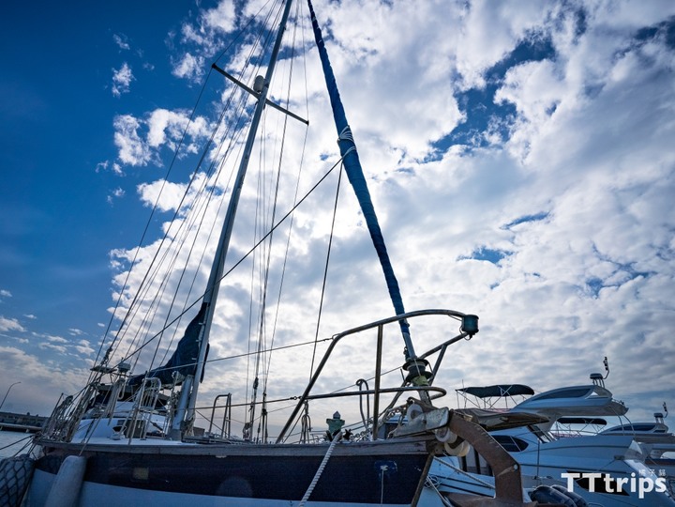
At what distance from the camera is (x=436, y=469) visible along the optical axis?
33.1ft

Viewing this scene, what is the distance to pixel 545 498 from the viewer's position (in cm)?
462

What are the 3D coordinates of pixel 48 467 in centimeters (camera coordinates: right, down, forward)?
(-758, 559, 929)

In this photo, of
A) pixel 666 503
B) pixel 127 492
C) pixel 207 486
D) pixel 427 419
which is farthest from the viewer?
pixel 666 503

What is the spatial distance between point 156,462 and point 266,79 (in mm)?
12263

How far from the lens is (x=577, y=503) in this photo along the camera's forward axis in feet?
14.6

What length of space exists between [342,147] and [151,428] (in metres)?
8.78

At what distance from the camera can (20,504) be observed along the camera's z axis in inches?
387

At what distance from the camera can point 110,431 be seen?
8.44m

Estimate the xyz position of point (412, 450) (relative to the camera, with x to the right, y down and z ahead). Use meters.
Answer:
(0.85, 2.20, 3.97)

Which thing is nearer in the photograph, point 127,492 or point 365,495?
point 365,495

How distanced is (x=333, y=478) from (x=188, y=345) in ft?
19.7

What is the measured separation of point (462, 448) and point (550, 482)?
348 inches

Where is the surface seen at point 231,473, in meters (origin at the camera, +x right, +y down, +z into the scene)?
(-1.49, 3.08, 4.96)

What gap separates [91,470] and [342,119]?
912cm

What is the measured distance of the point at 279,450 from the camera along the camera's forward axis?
186 inches

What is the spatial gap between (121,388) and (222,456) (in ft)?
14.8

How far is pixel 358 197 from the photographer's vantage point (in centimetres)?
683

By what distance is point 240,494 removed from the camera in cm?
479

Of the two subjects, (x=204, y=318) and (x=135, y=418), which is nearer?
(x=135, y=418)

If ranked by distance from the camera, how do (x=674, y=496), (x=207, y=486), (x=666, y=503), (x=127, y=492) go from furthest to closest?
(x=674, y=496), (x=666, y=503), (x=127, y=492), (x=207, y=486)

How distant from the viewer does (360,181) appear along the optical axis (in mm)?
6926
